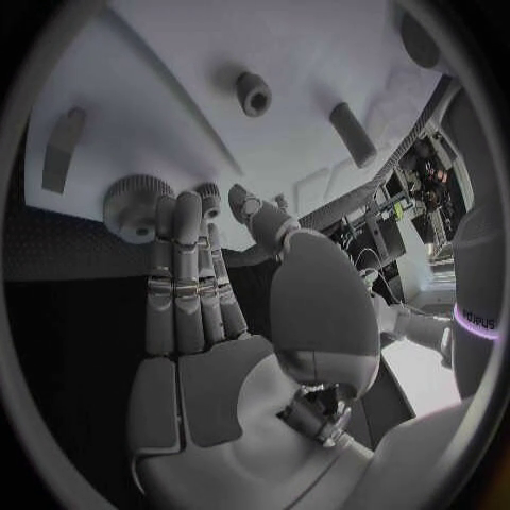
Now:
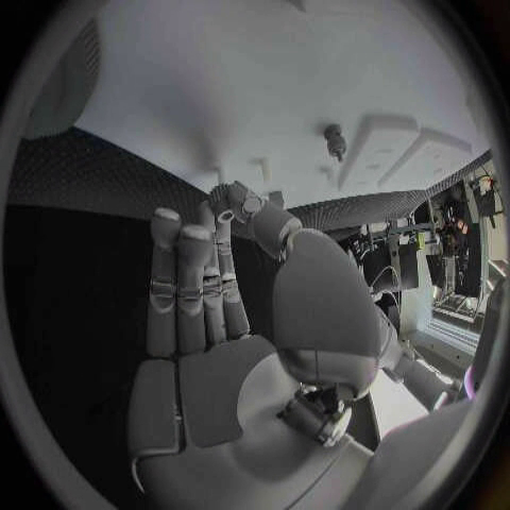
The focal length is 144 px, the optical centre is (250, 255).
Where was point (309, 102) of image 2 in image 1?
[263, 194]
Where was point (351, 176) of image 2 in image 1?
[301, 207]
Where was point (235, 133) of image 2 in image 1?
[230, 217]
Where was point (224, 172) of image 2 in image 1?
[225, 233]
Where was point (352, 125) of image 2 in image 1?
[289, 190]
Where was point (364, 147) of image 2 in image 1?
[300, 195]
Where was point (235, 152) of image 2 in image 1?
[230, 224]
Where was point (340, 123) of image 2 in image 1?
[282, 192]
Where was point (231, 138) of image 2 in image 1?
[228, 219]
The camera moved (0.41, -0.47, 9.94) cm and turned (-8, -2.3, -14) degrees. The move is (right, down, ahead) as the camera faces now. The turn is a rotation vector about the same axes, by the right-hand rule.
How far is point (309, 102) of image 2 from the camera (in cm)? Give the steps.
Match in image 1: (263, 194)
Lens distortion: too large to triangulate
Depth by eye ≈ 6.2 cm
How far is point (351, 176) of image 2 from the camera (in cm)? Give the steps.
Match in image 1: (301, 207)
Lens distortion: too large to triangulate
Depth by eye ≈ 13.1 cm
